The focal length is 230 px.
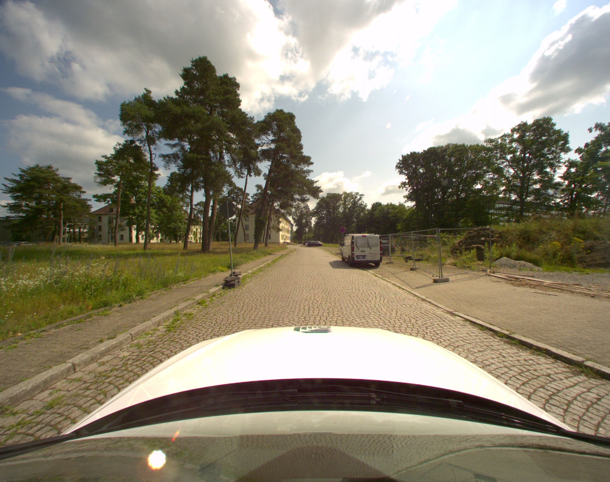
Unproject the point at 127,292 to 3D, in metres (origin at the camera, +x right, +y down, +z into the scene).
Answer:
(-4.37, 1.26, 5.49)

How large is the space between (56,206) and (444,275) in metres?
56.8

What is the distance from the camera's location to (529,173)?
4593cm

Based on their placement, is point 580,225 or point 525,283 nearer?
point 525,283

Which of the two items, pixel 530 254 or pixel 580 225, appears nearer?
pixel 530 254

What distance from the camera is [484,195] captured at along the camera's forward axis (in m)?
56.7

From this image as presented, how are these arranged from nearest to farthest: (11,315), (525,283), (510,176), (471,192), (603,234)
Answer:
(11,315), (525,283), (603,234), (510,176), (471,192)

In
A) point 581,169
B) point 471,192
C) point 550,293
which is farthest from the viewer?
point 471,192

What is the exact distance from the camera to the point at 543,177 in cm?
4812

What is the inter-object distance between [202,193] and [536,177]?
2700 inches

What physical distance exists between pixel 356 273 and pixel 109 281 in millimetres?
8633

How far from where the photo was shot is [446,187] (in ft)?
190

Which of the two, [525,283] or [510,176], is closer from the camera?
[525,283]

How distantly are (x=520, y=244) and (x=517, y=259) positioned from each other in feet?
5.04

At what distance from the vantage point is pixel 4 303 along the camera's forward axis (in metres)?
3.84

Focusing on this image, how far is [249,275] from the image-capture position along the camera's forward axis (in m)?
10.2

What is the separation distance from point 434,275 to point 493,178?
2304 inches

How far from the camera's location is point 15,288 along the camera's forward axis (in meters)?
4.20

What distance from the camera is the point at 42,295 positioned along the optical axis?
441 centimetres

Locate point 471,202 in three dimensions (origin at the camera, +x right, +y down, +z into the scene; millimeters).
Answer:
(39321, -8951, 55311)

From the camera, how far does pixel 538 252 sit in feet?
42.4

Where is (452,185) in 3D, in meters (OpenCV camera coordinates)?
(34.54, -12.92, 54.85)

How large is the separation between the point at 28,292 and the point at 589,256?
21.5 meters
